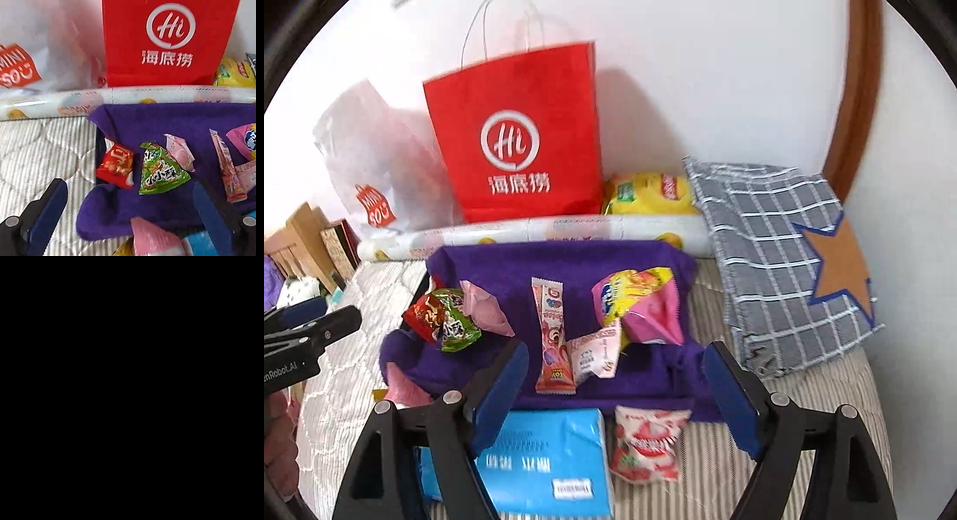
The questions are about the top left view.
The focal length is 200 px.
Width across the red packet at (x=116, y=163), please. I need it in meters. About 0.047 meters
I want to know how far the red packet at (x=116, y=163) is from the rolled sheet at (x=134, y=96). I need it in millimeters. About 126 millimeters
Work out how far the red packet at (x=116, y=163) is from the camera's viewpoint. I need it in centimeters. About 26.5 centimeters
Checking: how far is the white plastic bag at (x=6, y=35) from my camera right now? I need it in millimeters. About 231 millimeters
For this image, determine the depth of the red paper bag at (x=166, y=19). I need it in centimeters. About 28.2 centimeters
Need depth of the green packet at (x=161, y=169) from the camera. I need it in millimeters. About 247 millimeters
